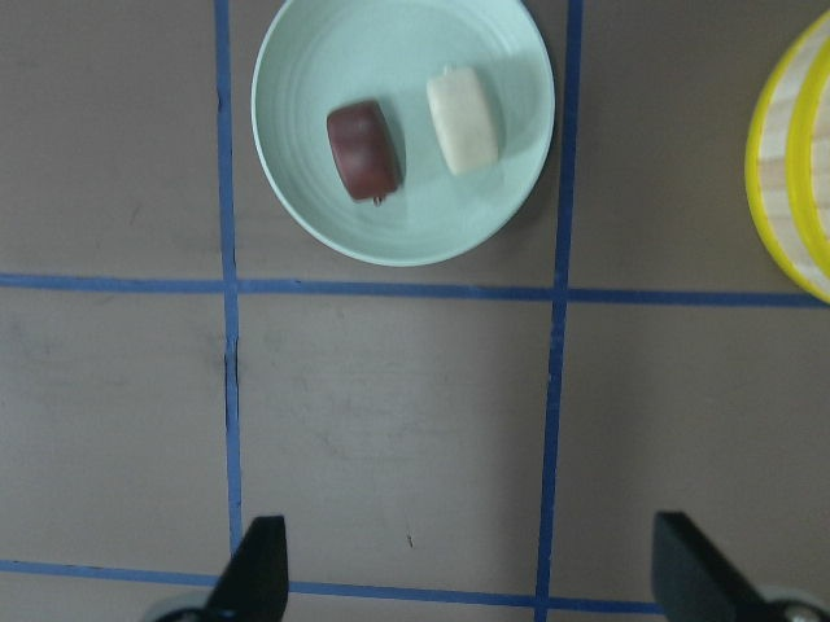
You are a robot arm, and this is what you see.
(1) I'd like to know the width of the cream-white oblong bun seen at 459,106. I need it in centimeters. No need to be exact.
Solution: 4 cm.
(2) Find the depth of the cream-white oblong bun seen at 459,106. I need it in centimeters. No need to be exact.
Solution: 39 cm.
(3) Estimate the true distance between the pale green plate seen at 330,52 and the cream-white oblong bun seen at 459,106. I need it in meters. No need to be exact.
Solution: 0.10 m.
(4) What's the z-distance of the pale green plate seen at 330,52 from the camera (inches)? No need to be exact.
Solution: 16 in.
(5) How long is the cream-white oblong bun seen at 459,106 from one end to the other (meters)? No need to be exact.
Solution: 0.07 m.
